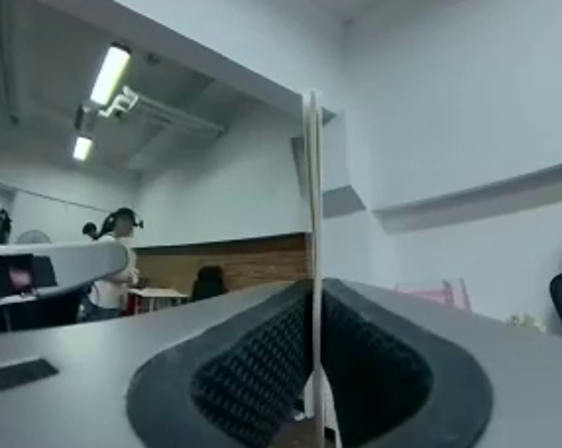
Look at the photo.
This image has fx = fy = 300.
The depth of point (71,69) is 118.2 in.
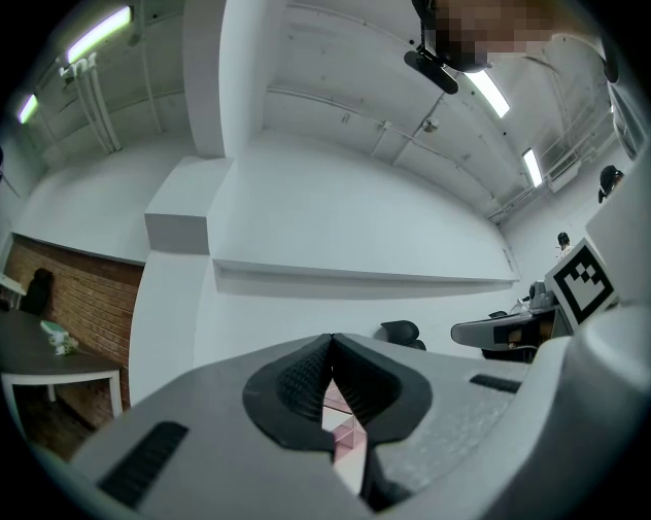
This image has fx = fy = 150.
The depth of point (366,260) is 40.4 in.
